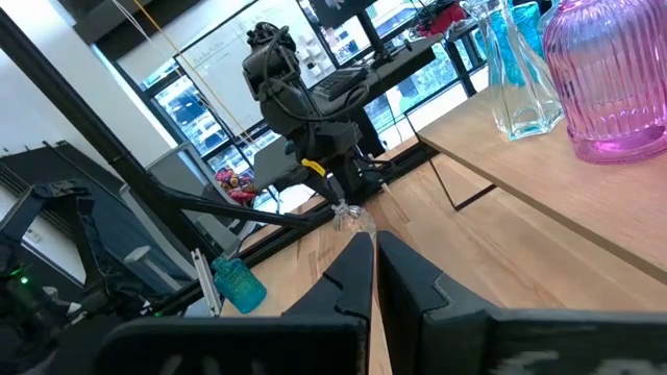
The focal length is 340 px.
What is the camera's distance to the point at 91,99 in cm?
302.8

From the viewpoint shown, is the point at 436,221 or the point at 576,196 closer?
the point at 576,196

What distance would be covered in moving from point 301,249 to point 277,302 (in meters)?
0.140

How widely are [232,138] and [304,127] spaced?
10.163ft

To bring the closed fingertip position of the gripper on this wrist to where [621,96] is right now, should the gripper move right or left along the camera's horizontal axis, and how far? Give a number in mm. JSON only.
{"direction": "right", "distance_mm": 165}

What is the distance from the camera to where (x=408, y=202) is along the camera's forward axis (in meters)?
0.632

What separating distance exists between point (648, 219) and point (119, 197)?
3592 millimetres

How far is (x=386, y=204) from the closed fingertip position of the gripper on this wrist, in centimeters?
56.7

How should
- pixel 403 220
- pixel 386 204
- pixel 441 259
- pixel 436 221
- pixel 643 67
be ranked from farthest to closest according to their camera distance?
pixel 386 204
pixel 403 220
pixel 436 221
pixel 441 259
pixel 643 67

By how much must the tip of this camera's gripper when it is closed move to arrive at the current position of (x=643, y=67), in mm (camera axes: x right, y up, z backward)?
(170, 90, -90)

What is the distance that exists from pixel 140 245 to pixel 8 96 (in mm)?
1608

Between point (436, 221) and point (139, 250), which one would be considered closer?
point (436, 221)

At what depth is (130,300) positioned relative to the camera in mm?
797

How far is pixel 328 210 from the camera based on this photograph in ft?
2.460

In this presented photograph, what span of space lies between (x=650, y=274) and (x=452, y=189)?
42.4 centimetres

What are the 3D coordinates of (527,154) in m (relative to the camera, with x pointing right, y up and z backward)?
(0.163, 0.029, -0.291)

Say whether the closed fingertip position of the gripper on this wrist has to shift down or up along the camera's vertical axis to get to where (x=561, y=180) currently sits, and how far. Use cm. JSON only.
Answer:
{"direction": "up", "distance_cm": 2.4}

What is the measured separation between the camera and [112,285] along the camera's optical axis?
0.751 metres

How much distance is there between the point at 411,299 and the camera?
6.6cm

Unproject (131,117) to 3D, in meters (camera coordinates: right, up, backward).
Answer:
(-1.962, 0.666, -3.164)

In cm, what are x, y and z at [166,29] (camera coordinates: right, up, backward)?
(-158.4, 144.4, -305.8)

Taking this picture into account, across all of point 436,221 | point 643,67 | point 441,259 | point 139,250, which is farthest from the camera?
point 139,250

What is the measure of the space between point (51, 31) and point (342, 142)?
3612 millimetres

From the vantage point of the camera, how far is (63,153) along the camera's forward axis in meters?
2.901

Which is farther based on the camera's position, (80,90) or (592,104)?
(80,90)

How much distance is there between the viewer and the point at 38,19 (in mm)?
2825

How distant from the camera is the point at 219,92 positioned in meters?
3.265
